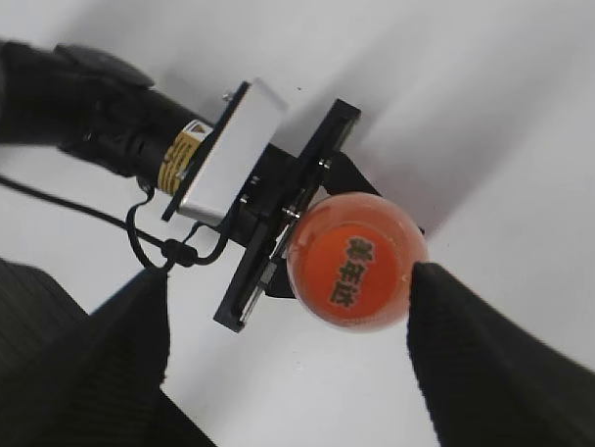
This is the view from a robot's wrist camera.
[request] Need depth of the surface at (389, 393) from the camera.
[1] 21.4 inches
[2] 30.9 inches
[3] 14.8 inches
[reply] [3]
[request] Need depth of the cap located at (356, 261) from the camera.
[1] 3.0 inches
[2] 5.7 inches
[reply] [2]
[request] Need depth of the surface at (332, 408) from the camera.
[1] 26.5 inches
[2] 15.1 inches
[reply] [2]
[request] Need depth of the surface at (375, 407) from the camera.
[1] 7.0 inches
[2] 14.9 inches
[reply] [2]
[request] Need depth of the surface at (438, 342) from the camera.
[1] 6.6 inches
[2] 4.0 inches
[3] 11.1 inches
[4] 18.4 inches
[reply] [2]
